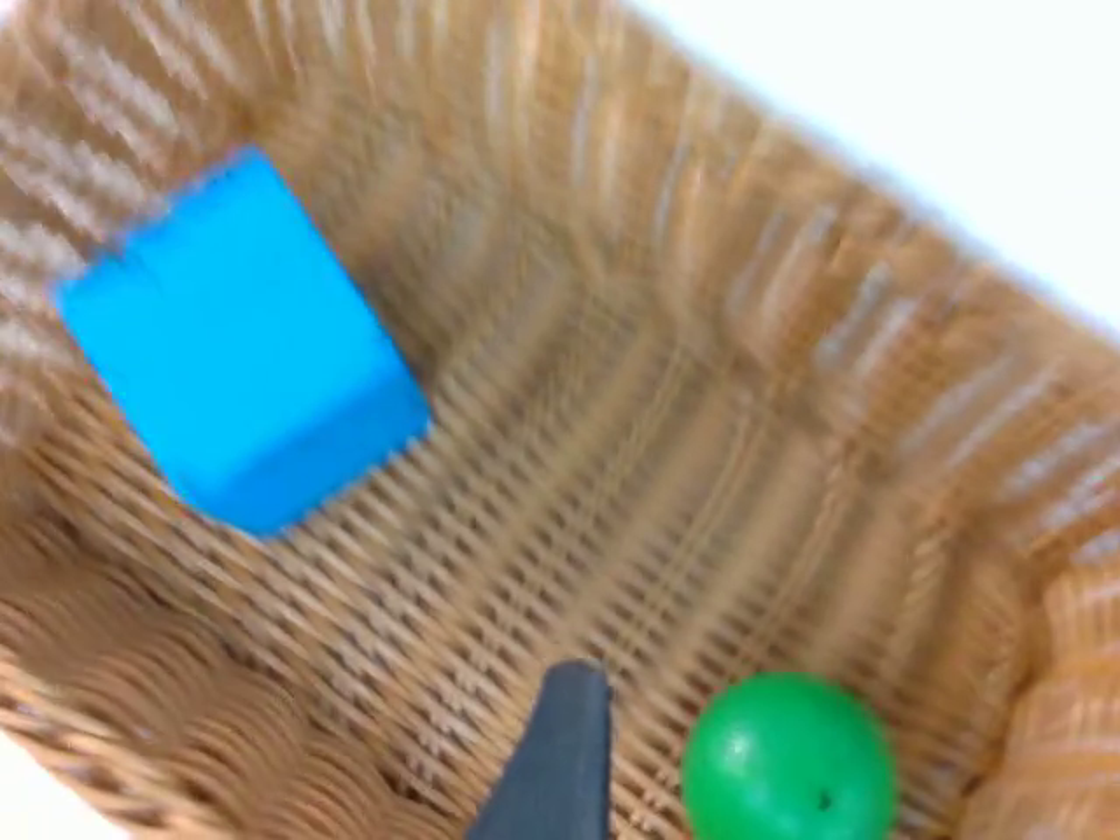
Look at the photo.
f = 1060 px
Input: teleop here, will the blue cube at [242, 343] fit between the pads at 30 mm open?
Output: no
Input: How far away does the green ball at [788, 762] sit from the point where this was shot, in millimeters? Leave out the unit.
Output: 219
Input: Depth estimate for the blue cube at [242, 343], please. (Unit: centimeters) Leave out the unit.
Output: 21.3
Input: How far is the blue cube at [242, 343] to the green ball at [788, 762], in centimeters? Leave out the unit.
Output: 13.9
